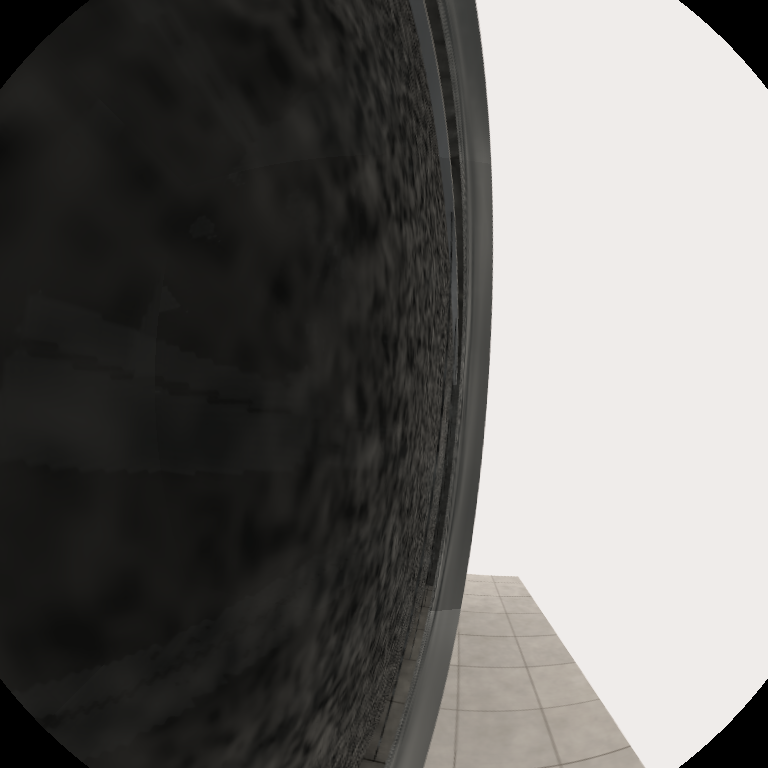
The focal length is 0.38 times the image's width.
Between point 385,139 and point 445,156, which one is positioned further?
point 445,156

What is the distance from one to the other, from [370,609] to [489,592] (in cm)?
334.5

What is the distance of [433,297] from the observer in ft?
3.039

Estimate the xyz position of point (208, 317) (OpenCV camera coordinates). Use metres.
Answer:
(-0.072, -0.027, 0.103)

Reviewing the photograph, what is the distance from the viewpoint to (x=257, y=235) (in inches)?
4.88

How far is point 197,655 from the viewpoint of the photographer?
0.076m

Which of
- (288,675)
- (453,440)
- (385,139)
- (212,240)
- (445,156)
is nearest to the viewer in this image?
(212,240)

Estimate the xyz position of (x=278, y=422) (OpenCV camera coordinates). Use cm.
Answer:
(-6.1, 2.2, 16.0)

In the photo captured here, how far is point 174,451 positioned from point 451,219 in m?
1.374

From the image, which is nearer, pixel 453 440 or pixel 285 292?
pixel 285 292

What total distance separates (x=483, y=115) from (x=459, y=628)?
9.573 ft

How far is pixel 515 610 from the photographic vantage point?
2.146 metres

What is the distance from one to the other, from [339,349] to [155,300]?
0.167m

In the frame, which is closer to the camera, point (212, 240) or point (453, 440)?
point (212, 240)

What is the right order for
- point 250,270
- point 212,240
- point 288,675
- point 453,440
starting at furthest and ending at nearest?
point 453,440, point 288,675, point 250,270, point 212,240

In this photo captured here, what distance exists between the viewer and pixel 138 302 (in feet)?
0.229

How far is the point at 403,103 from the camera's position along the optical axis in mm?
382

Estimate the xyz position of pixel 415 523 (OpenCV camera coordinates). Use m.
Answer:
(0.108, 0.480, 0.923)

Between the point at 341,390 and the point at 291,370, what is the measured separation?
8.1 cm

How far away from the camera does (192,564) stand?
9.0cm

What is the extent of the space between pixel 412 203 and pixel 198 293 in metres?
0.536

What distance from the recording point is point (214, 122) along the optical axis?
2.94 inches

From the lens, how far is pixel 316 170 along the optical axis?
164mm
